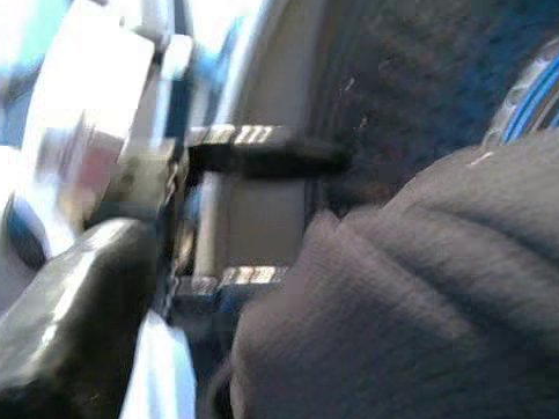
Query: Is the surface at (414, 61) more distant from the camera than 1 m?
[A] No
[B] Yes
Result: A
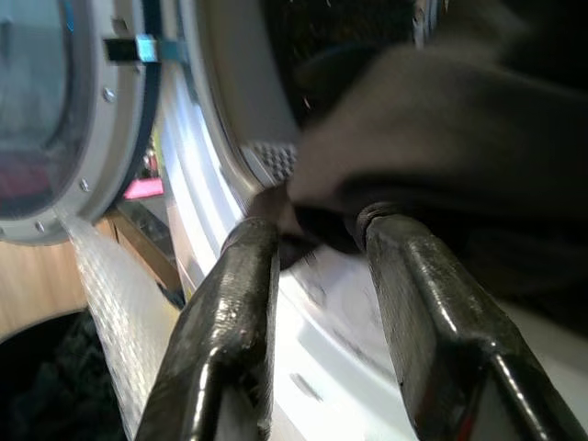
Query: Is the dark cloth at (442, 119) more distant from the camera than 0.05 m?
[A] No
[B] Yes
Result: B
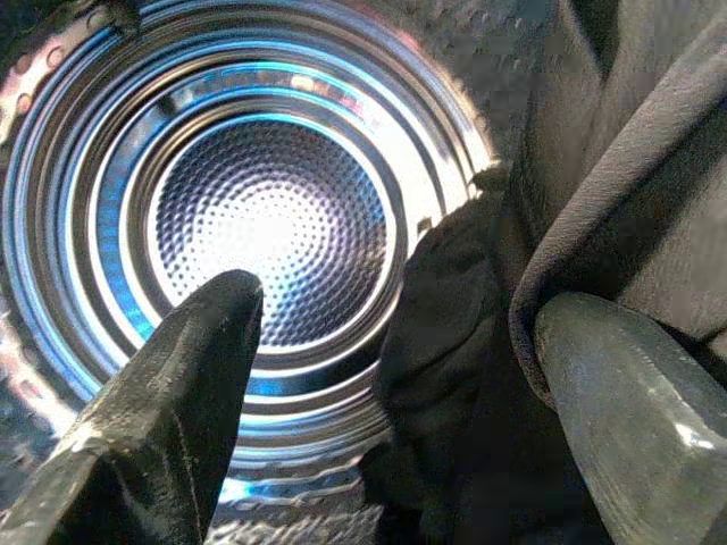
Query: Is the dark garment at (613, 169) more distant from the camera than 0.03 m?
[A] No
[B] Yes
Result: B
